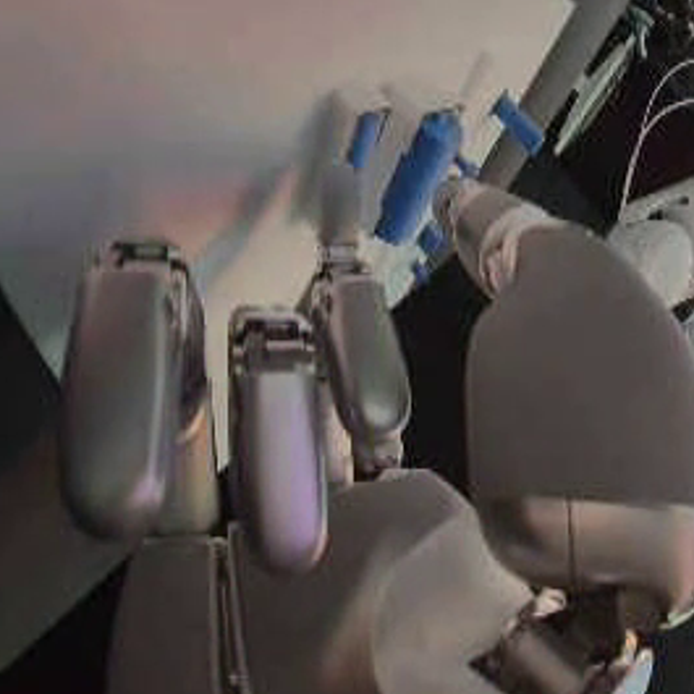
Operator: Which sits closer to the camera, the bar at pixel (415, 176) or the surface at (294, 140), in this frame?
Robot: The surface at (294, 140) sits closer.
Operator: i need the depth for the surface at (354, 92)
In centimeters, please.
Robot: The camera is 11.5 centimeters from the surface at (354, 92).
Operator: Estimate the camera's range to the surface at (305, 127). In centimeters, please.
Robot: 11.2 centimeters or so.
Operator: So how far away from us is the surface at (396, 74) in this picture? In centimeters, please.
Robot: Looks like 12.3 centimeters.
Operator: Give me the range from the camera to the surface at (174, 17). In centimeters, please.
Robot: 5.7 centimeters.
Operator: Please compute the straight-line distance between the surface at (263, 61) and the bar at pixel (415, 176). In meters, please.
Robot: Estimated: 0.087 meters.
